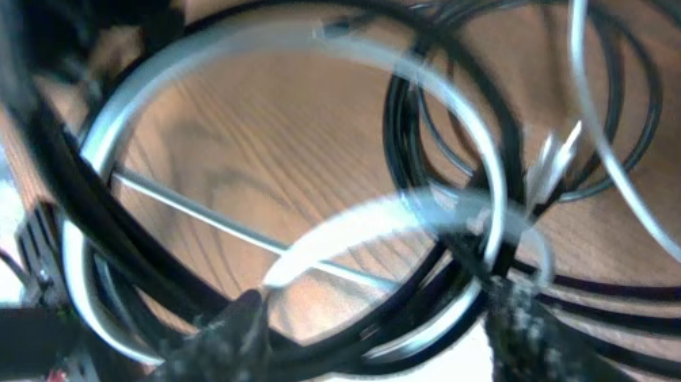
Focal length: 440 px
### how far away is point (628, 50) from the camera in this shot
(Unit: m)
0.207 m

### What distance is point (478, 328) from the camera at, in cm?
22.2 cm

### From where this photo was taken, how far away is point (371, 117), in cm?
29.2 cm

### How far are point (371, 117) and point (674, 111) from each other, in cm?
16.8 cm

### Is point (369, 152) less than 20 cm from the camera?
No

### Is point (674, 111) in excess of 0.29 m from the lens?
No

